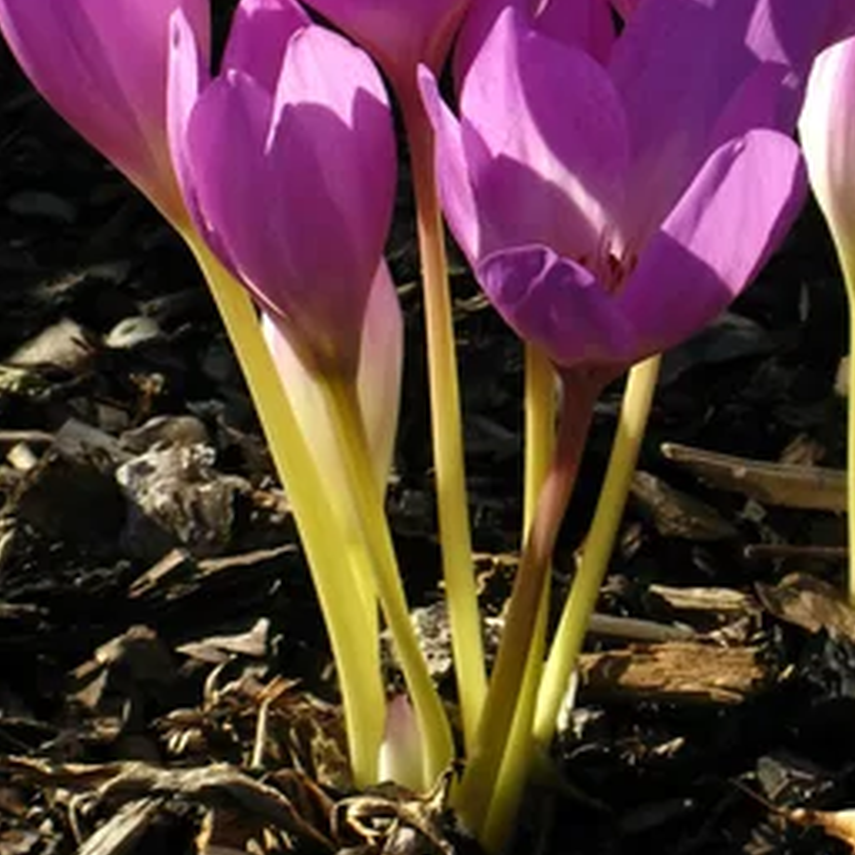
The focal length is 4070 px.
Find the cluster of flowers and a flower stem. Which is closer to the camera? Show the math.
Cluster of flowers: at (549, 48), depth ≈ 57.8 cm
Flower stem: at (449, 422), depth ≈ 65.1 cm
Comparison: 57.8 < 65.1
Answer: cluster of flowers
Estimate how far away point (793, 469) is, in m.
0.802
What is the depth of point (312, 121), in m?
0.595
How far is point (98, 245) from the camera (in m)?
0.897
